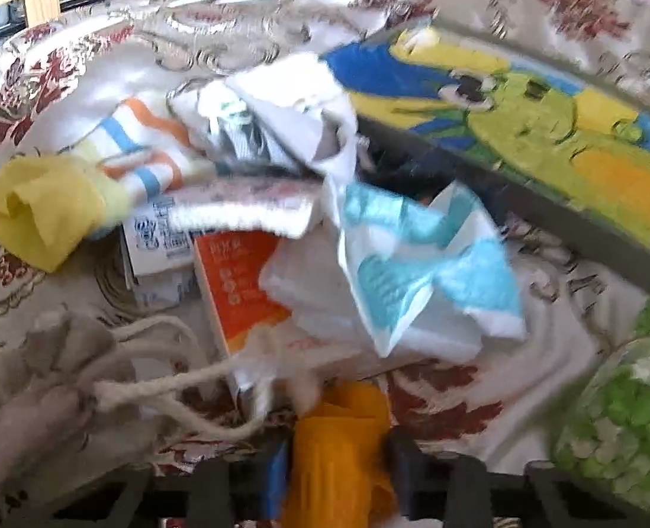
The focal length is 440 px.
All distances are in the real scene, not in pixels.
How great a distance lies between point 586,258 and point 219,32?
0.365m

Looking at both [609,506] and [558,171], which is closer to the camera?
[609,506]

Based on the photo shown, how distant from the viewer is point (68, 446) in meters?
0.111

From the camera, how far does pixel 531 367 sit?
0.647 feet

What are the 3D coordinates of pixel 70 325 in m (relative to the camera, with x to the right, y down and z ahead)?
(-0.083, 0.017, 0.125)

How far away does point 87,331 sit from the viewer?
12.7 cm

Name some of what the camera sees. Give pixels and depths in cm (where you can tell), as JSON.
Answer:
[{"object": "painted picture board", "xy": [541, 130], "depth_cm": 36.6}, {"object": "orange-and-white carton", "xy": [239, 290], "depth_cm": 17.7}, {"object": "white-and-blue wrapper", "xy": [422, 272]}]

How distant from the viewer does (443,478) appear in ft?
0.299

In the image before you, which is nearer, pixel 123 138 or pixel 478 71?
pixel 123 138

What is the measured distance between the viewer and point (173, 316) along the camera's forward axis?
8.24 inches

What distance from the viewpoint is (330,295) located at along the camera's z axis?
154 mm

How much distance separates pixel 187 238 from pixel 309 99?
16.2cm

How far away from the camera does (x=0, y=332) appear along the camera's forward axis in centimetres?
17.9

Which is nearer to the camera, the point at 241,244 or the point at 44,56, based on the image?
the point at 241,244

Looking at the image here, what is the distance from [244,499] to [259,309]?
9.2 centimetres

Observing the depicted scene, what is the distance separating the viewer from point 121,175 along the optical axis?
0.676 feet

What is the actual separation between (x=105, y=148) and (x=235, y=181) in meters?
0.140

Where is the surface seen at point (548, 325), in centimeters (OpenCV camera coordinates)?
(12.3, 3.1, 21.8)
